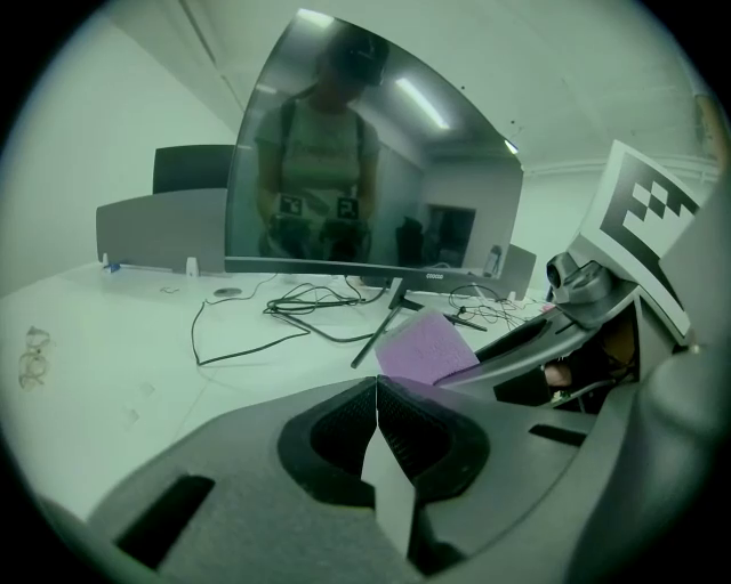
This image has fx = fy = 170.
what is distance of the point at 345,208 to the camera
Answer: Approximately 19.0 cm
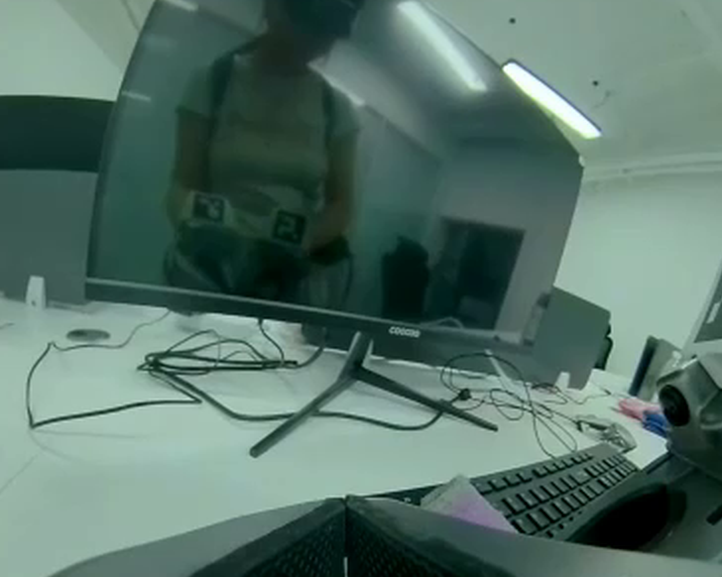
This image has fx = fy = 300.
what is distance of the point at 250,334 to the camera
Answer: Approximately 53.3 cm
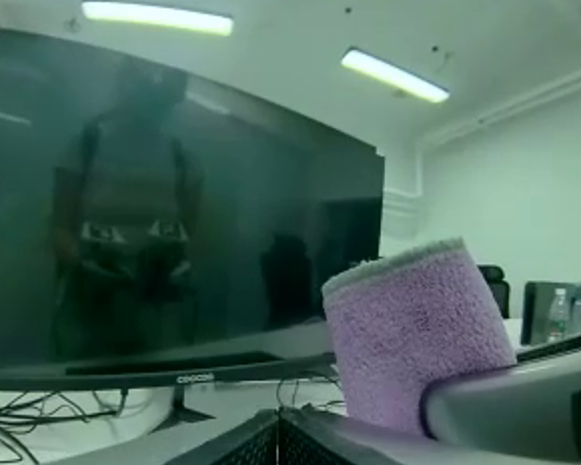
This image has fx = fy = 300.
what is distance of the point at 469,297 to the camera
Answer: Approximately 10.4 cm
